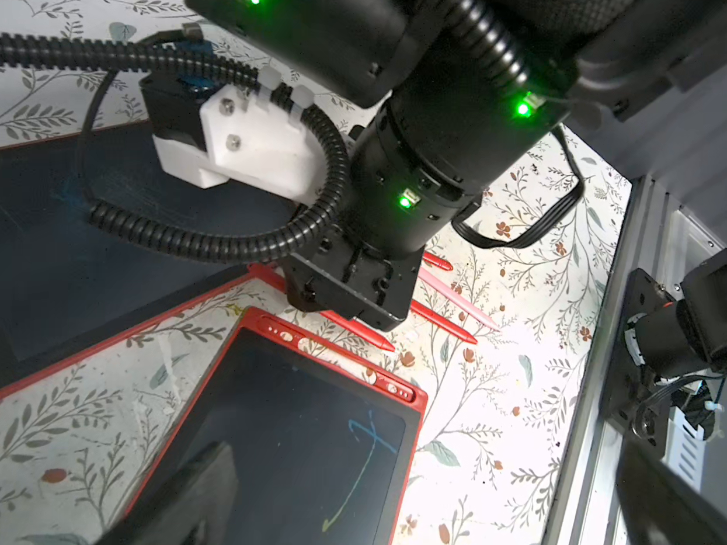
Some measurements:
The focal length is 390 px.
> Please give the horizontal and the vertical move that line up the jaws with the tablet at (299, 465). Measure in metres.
left by 0.075; down by 0.135
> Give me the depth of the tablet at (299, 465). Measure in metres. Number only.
0.239
